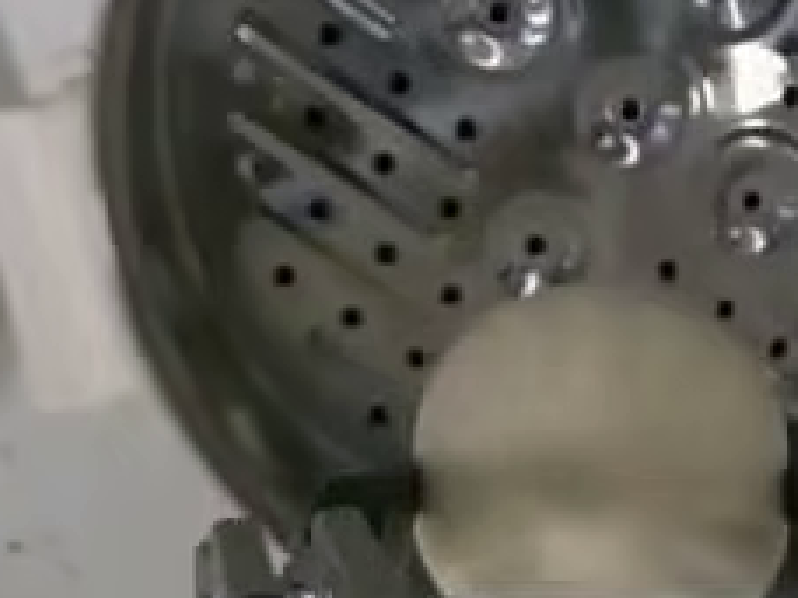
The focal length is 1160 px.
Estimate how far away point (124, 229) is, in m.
0.274
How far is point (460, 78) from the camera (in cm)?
35.2
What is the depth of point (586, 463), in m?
0.228
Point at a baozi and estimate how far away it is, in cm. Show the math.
Location: (596, 449)
Endpoints: (414, 442), (785, 442)
Span in pixels = 785 - 414 = 371 px
Physical span ≈ 7.5 cm
Depth = focal length * physical span / span in pixels = 1160 * 7.5 / 371 = 23.5 cm
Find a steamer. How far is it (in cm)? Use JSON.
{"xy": [642, 29], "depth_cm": 35.7}
